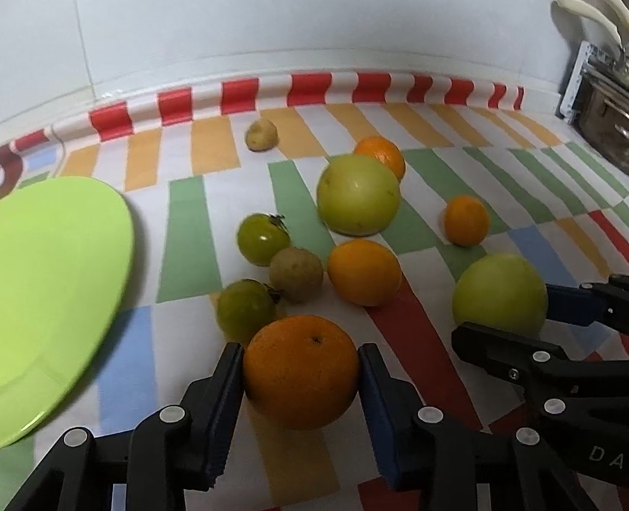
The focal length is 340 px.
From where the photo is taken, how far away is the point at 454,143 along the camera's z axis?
31.0cm

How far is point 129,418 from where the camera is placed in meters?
0.120

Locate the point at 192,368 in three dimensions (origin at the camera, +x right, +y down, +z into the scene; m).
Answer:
(-0.056, 0.052, 0.141)

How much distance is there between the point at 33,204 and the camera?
0.197 meters

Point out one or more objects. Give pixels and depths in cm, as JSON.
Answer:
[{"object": "large orange", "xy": [301, 370], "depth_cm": 9.8}, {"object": "brownish round fruit", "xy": [297, 274], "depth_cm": 15.8}]

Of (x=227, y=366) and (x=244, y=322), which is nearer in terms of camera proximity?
(x=227, y=366)

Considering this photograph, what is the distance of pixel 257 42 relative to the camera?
0.294 metres

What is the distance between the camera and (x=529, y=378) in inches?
3.76

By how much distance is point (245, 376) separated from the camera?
0.104 m

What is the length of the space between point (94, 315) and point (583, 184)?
467 millimetres

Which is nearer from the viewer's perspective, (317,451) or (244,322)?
(317,451)

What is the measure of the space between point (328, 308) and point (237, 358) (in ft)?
0.240

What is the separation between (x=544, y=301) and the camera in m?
0.131

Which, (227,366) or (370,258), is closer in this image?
(227,366)

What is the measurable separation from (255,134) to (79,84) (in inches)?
8.19

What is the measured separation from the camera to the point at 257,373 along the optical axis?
0.330 ft

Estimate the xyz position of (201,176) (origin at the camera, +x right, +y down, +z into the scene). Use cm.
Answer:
(-8.6, -6.1, 24.3)

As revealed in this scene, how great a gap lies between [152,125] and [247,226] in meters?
0.216
